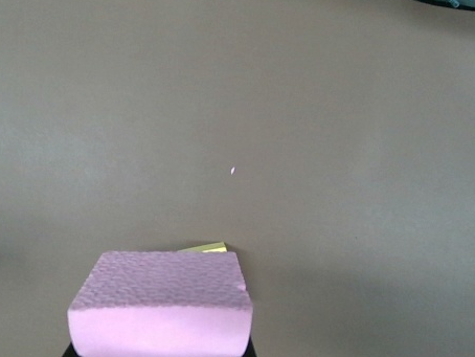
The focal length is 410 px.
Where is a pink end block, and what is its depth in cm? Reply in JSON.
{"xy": [159, 320], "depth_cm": 12.9}
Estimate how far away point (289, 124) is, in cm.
50.9
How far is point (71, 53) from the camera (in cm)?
52.3
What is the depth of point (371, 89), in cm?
50.5
